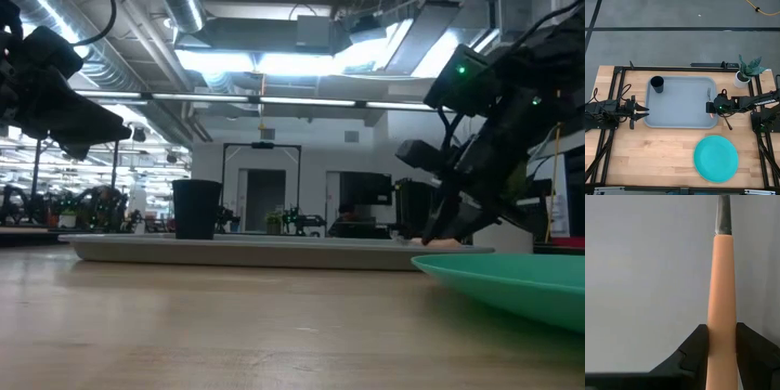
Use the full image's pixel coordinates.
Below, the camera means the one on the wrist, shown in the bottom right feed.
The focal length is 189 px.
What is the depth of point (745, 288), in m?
0.119
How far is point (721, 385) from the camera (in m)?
0.090
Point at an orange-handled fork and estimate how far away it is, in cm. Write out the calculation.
Location: (720, 282)
Opposite edges: (708, 299), (735, 299)
Span in pixels = 735 - 708 = 27 px
Actual span ≈ 1.4 cm
Distance = focal length * actual span / span in pixels = 189 * 1.4 / 27 = 9.8 cm
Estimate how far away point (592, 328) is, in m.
0.188
